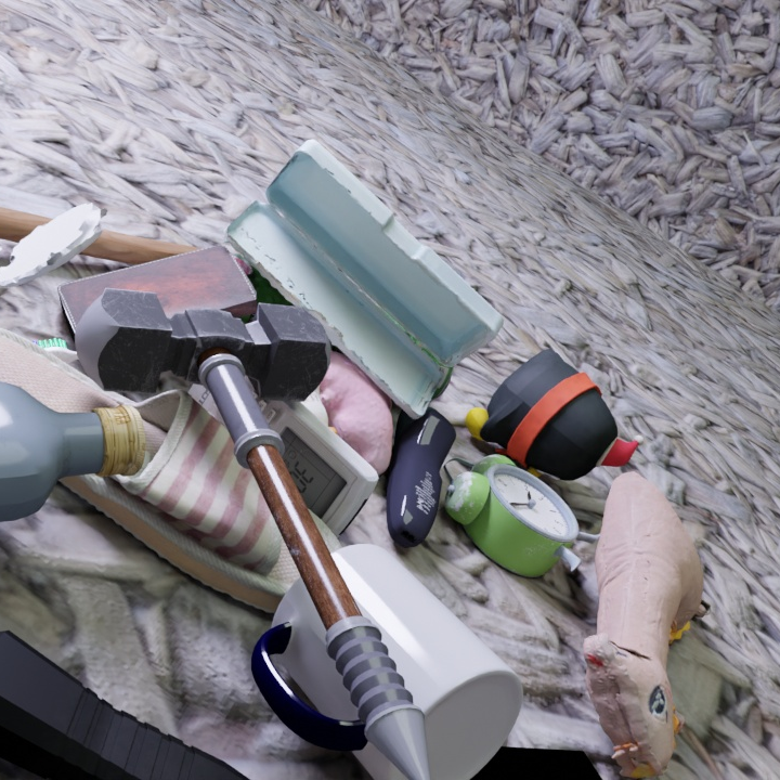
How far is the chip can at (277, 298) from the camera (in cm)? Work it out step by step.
Opposite edges: (238, 267), (447, 382)
True size across the line of sight ≈ 19.1 cm
Size in the image = √((447 - 238)² + (382 - 267)²) = 239 px
Focal length ≈ 990 px
Depth = focal length × true size / size in the image = 990 × 19.1 / 239 = 79.1 cm
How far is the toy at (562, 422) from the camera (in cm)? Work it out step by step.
Opposite edges: (528, 359), (623, 465)
True size across the line of sight ≈ 12.1 cm
Size in the image = √((623 - 528)² + (465 - 359)²) = 142 px
Depth = focal length × true size / size in the image = 990 × 12.1 / 142 = 84.4 cm
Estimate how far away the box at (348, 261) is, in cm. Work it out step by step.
Opposite edges: (267, 187), (454, 366)
True size across the line of sight ≈ 18.8 cm
Size in the image = √((454 - 267)² + (366 - 187)²) = 259 px
Depth = focal length × true size / size in the image = 990 × 18.8 / 259 = 71.9 cm
